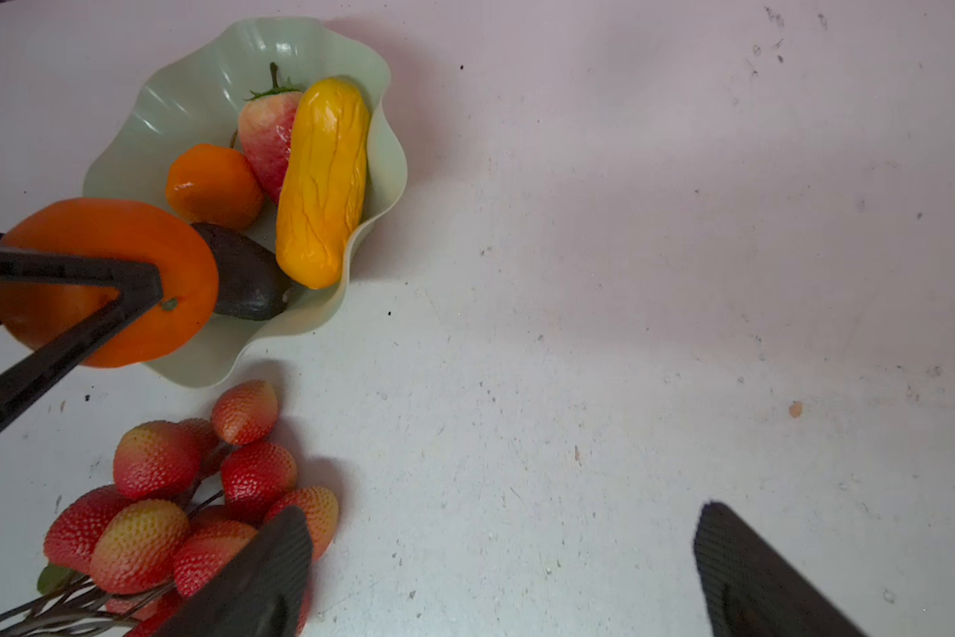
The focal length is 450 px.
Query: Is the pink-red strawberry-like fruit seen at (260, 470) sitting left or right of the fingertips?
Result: left
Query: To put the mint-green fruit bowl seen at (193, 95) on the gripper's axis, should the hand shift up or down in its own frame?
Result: up
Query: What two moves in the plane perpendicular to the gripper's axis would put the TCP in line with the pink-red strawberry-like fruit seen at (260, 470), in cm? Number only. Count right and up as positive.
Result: -13.1, -12.0
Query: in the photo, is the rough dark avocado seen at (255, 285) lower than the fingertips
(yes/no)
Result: No.
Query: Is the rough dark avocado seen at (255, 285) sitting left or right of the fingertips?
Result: left
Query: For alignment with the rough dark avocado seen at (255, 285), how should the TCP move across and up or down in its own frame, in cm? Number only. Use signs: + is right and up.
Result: -14.8, -4.7
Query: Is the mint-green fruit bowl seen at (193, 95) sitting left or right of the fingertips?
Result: left
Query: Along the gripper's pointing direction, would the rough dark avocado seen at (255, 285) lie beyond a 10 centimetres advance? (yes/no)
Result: Yes.
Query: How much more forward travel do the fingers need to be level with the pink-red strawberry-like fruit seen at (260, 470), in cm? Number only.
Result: 11.9
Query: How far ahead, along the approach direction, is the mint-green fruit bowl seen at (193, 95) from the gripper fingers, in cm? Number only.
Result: 29.0
